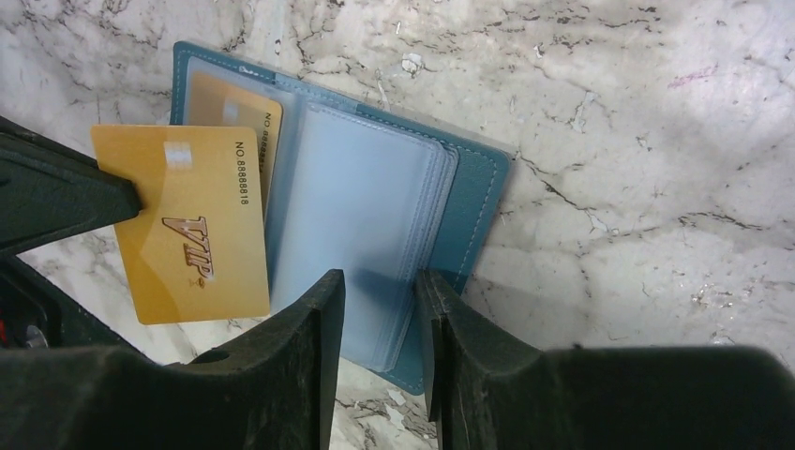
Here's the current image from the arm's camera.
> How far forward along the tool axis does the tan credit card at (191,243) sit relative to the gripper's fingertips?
1.7 cm
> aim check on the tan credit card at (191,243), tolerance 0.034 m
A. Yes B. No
B
